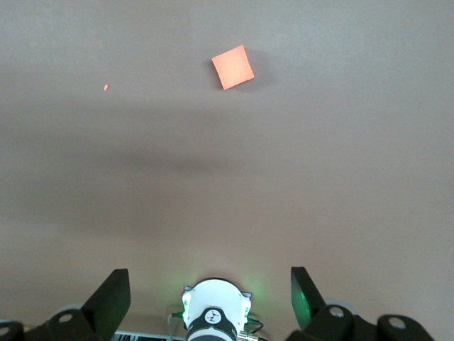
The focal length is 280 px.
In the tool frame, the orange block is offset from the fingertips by 0.9 inches to the right, 8.3 inches up and 14.6 inches forward.
